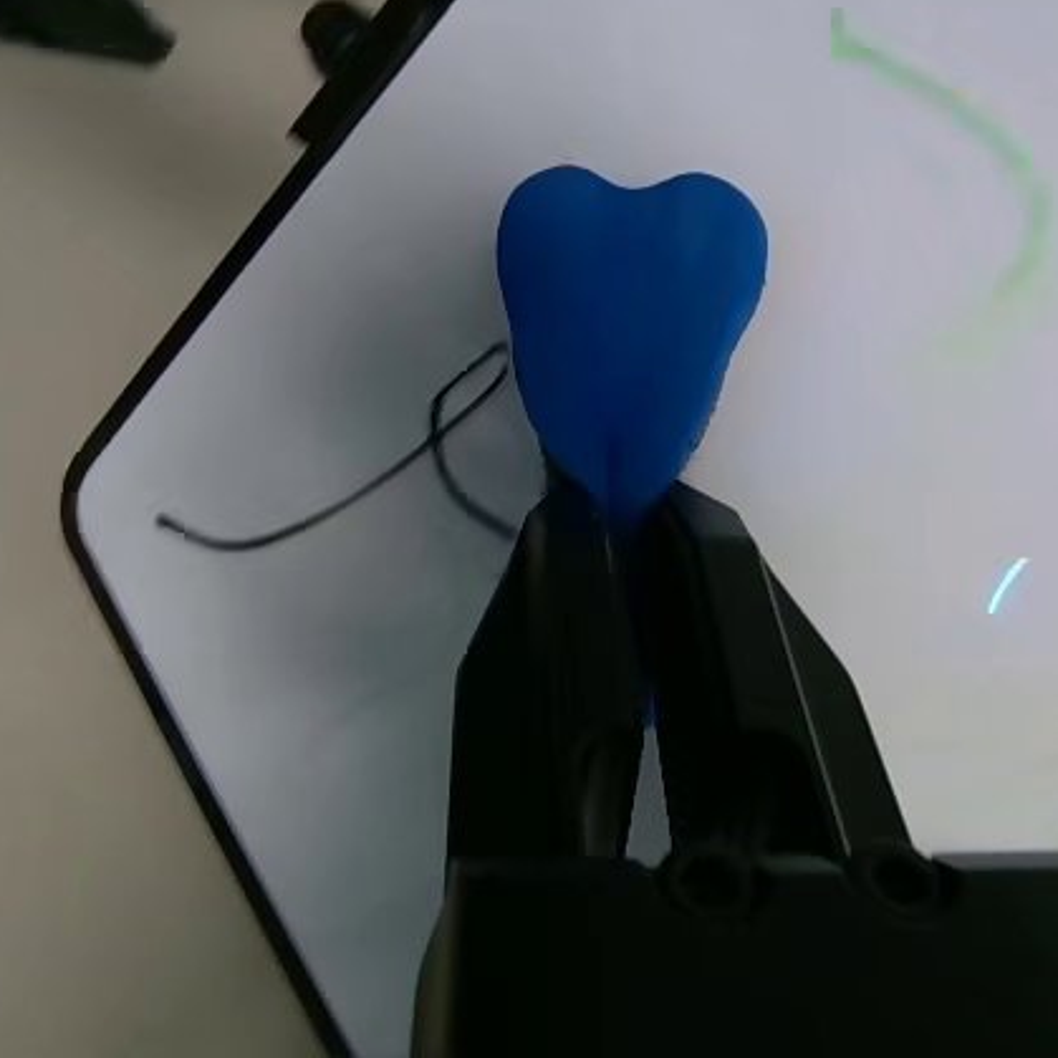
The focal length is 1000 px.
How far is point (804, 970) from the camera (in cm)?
6.1
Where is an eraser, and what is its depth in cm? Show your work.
Position in the image: (632, 326)
Edge pixels: (620, 526), (635, 188)
Size in pixels = sqrt((635 - 620)^2 + (526 - 188)^2) = 338 px
Actual size ≈ 4.1 cm
Depth = focal length * actual size / size in pixels = 1000 * 4.1 / 338 = 12.1 cm
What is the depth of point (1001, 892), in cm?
6.7
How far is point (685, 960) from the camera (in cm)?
6.1
